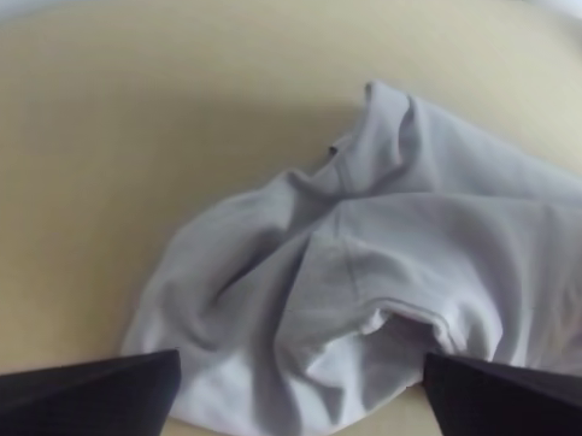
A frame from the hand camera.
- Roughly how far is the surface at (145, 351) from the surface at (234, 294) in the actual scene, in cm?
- Approximately 5.7cm
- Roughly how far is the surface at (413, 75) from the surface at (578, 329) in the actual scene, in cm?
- Approximately 24.4cm
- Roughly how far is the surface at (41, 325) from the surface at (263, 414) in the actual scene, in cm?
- Approximately 14.2cm
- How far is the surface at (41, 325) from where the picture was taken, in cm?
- Approximately 21.1cm
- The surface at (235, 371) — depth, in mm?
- Approximately 196mm
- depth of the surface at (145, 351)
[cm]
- Approximately 20.0cm
